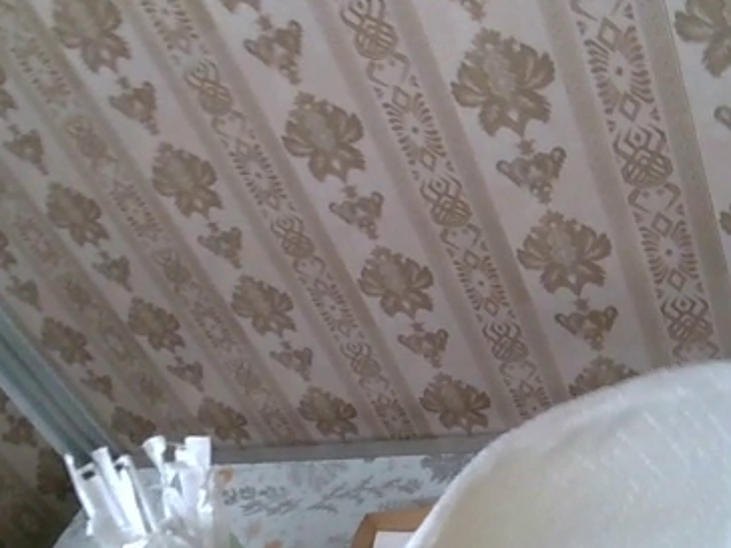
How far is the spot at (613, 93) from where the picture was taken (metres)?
0.495
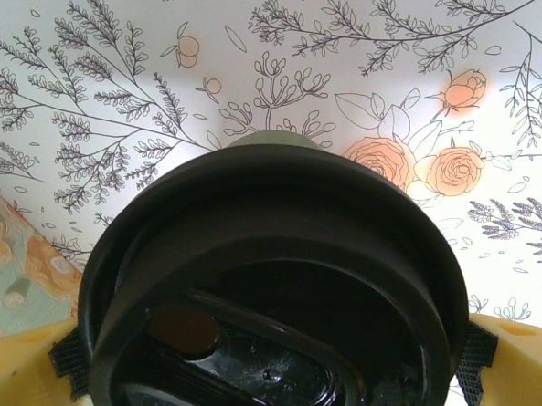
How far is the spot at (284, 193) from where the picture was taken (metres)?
0.076
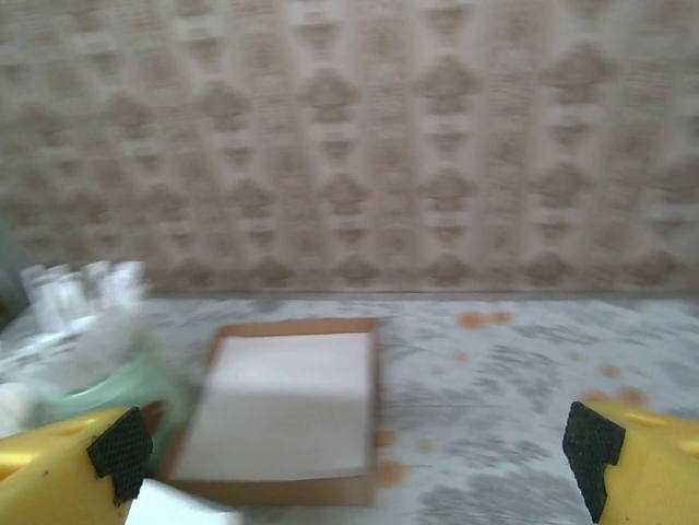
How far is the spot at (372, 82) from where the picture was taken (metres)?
0.501
